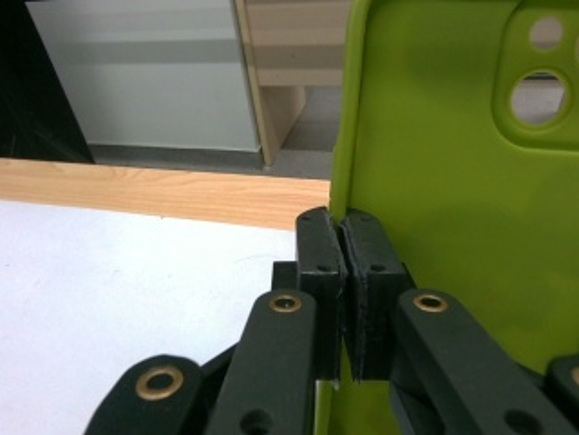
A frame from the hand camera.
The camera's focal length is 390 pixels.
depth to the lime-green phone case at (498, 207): 99 mm
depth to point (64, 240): 309 mm
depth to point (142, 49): 1342 mm
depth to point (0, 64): 1213 mm
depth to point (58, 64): 1465 mm
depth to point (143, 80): 1412 mm
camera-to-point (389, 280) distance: 71 mm
